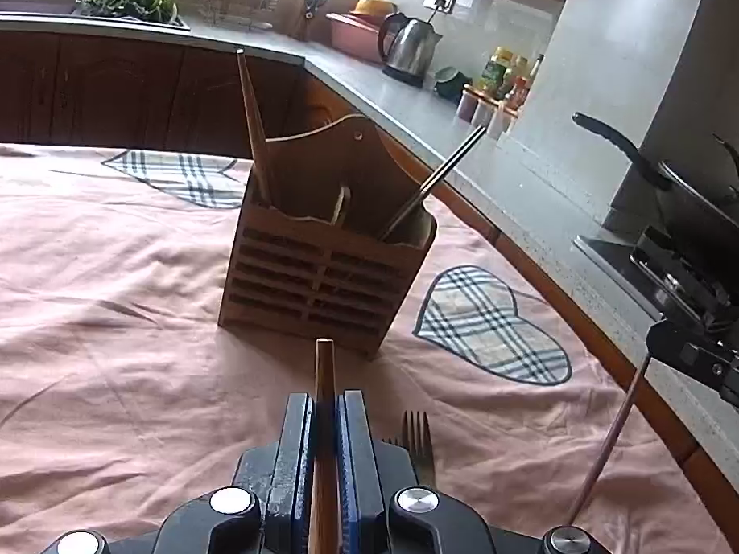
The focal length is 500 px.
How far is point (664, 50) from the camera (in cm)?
70.9
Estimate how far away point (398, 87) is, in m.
1.39
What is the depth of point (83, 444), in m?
0.27
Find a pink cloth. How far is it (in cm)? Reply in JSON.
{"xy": [121, 406], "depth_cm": 30.4}
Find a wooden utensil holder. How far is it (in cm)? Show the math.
Position in the image: (300, 276)
Edge pixels: (313, 338), (359, 115)
Apparent size = sqrt((359 - 313)^2 + (338 - 115)^2) = 228 px
Physical size ≈ 18.7 cm
Depth = focal length * physical size / apparent size = 500 * 18.7 / 228 = 41.0 cm
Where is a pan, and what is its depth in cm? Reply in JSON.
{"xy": [720, 232], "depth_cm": 55.8}
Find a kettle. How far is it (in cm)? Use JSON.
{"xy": [407, 43], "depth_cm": 148.3}
